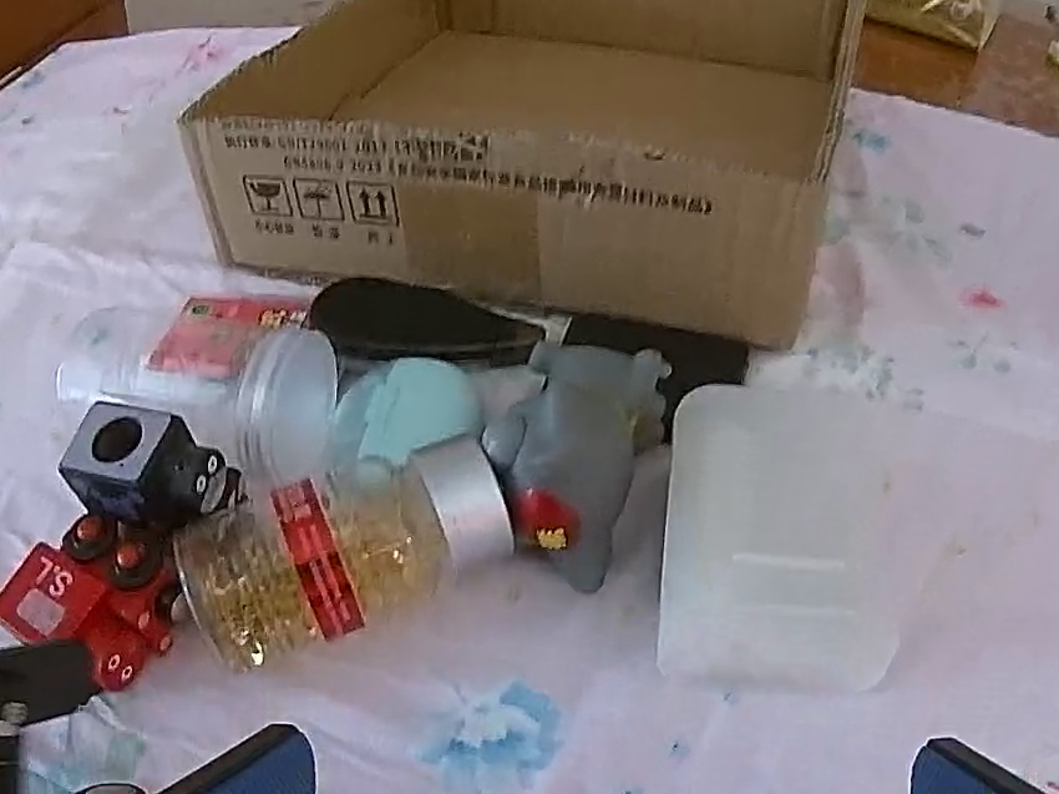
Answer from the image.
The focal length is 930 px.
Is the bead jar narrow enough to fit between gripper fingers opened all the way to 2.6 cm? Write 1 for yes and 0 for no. 0
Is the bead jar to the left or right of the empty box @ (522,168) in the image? left
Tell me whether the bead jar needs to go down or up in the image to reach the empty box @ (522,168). up
